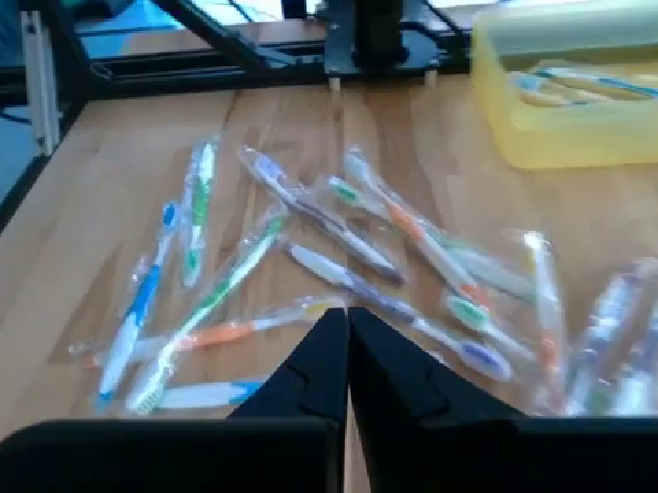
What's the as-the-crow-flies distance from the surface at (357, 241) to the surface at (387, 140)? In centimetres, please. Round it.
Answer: ~14 cm.
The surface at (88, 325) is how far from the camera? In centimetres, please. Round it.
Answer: ~31 cm.
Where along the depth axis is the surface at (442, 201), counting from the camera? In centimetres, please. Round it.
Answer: ~37 cm.
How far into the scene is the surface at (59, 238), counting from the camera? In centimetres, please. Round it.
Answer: ~38 cm.
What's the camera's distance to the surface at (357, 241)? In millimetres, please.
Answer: ~343 mm.
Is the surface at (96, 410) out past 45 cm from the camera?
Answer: No.
